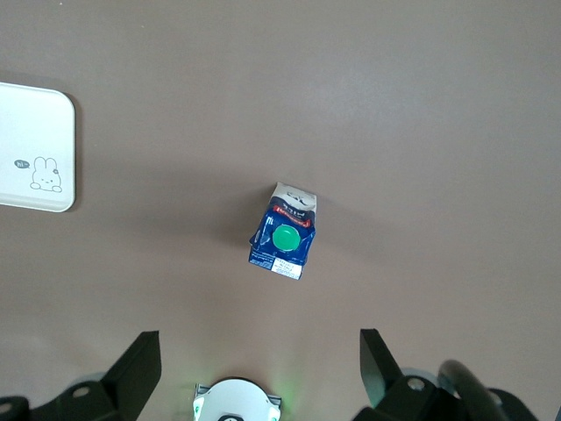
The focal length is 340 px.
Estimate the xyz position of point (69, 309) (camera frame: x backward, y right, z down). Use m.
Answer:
(-0.704, -0.446, 0.204)

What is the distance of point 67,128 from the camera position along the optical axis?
1.983ft

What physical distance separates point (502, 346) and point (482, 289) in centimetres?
13.8

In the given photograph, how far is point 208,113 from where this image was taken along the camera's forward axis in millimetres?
596

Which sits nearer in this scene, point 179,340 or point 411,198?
point 411,198

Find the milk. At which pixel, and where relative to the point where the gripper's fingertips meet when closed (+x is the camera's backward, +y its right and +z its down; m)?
(286, 240), offset (-0.265, 0.015, -0.023)

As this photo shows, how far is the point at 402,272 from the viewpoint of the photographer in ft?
2.149

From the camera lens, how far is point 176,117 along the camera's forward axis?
599mm

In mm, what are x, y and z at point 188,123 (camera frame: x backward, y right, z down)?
(-601, -166, -157)

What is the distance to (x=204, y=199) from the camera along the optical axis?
2.081ft

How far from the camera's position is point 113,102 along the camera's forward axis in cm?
59.7

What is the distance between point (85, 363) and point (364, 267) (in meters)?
0.636

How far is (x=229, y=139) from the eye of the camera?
60.5 centimetres

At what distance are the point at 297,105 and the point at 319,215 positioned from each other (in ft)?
0.658

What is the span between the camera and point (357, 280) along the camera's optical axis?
0.663m

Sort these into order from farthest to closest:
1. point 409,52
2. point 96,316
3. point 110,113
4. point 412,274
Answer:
point 96,316, point 412,274, point 110,113, point 409,52

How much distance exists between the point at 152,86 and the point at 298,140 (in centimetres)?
27.2

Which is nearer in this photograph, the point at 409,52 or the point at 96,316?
the point at 409,52
